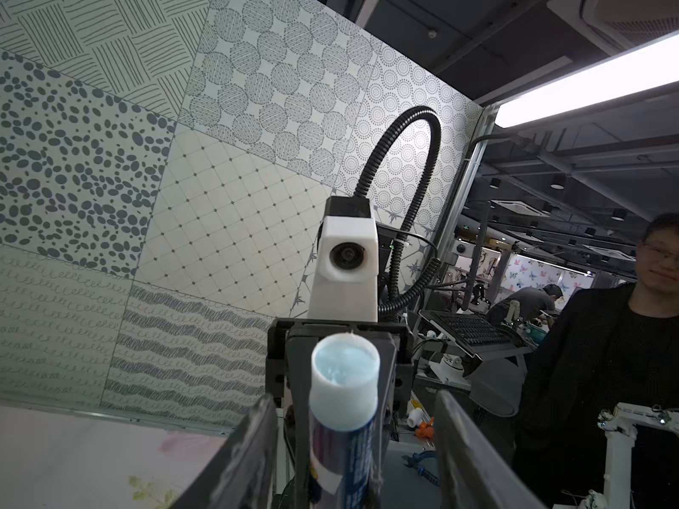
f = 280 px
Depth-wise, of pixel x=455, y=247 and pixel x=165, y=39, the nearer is pixel x=165, y=39.
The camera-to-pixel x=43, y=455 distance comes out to 534mm.
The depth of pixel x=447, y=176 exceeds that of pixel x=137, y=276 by 111mm.
